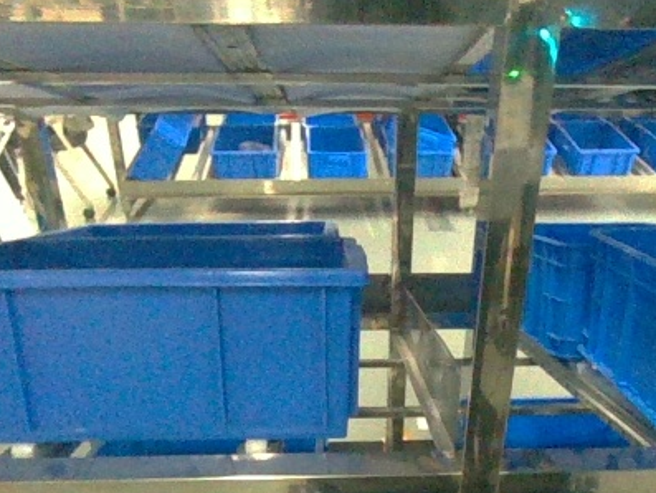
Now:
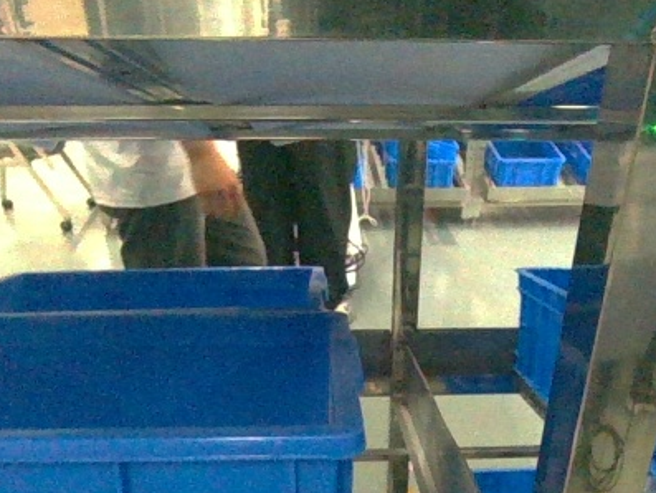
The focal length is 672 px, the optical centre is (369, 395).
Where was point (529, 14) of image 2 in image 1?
[445, 15]
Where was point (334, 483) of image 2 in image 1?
[349, 305]
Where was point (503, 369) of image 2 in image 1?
hidden
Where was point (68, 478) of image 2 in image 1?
[185, 300]
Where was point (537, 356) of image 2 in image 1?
hidden
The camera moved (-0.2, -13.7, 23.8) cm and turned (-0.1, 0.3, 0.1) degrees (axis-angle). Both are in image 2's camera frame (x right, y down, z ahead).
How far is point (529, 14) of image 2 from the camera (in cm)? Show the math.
Match in image 1: (445, 15)
Lens distortion: small
Corrected for the turn = (445, 15) rotated by (0.1, -0.3, -0.1) degrees = (441, 14)
Parallax in x = 441 - 529 = -88 px
Pixels from centre = 441 - 369 = 72 px
Depth = (focal length * move right - pixels from centre * move ahead) / parallax = (672 * (-0.2) - 72 * 23.8) / (-88) = (-134.4 - 1713.6) / (-88) = -1848 / (-88) = 21.0 cm
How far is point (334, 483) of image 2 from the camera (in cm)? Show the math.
Match in image 1: (349, 305)
Lens distortion: small
Corrected for the turn = (349, 305) rotated by (0.1, -0.3, -0.1) degrees = (345, 304)
Parallax in y = 304 - 483 = -179 px
Pixels from centre = 304 - 395 = -91 px
Depth = (focal length * move down - pixels from centre * move ahead) / parallax = (672 * (-13.7) - (-91) * 23.8) / (-179) = (-9206.4 - (-2165.8)) / (-179) = -7040.6 / (-179) = 39.3 cm
